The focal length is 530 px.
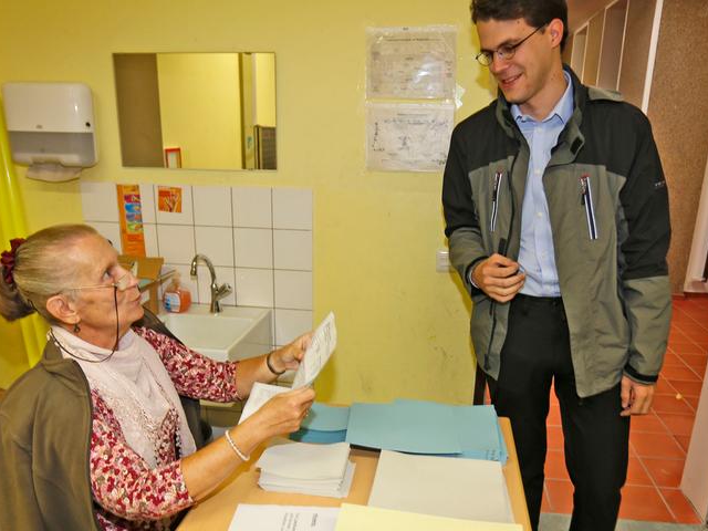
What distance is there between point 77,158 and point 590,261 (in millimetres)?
2091

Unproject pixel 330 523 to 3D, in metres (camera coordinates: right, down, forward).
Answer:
(-0.05, 0.50, 1.01)

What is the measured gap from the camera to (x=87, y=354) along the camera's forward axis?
1190 millimetres

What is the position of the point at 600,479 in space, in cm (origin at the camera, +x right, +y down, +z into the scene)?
(74, 64, 159)

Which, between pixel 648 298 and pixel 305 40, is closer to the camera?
pixel 648 298

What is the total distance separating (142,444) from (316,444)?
404 millimetres

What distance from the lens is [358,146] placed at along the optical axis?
228 cm

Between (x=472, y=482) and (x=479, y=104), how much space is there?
157 centimetres

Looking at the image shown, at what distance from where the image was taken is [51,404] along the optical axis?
1.06 metres

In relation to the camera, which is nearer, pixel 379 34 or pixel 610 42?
pixel 379 34

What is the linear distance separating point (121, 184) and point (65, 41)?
2.14ft

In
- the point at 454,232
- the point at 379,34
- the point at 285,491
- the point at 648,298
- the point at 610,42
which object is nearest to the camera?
the point at 285,491

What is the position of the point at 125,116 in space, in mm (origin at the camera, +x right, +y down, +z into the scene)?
(-1039, -676, 2362)

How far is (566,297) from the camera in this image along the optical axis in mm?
1487

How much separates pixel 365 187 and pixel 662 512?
74.2 inches

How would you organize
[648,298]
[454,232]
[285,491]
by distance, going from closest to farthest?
[285,491] < [648,298] < [454,232]

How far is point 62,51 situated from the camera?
90.7 inches

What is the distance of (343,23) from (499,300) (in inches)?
53.5

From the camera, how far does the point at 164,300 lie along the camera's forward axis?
2.48 metres

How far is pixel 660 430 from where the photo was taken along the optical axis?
2.92 metres

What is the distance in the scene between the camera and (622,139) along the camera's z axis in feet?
4.73

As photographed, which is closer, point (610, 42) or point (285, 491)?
point (285, 491)

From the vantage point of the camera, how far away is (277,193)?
235 cm
